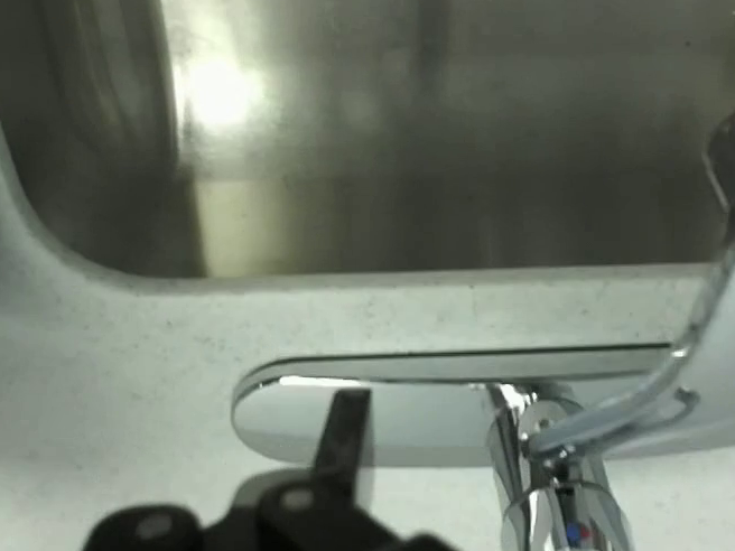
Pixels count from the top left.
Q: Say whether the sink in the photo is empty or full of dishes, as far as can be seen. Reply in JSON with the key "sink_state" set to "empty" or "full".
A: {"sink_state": "empty"}
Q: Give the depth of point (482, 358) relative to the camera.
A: Estimated at 0.333 metres.
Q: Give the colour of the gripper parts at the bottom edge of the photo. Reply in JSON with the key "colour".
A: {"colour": "black"}
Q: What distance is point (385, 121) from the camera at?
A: About 0.423 metres.
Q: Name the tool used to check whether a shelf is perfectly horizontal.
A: A spirit level
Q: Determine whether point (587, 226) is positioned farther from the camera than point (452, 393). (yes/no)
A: yes
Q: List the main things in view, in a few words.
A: Metal sink, pale speckled countertop, chrome faucet, black gripper parts
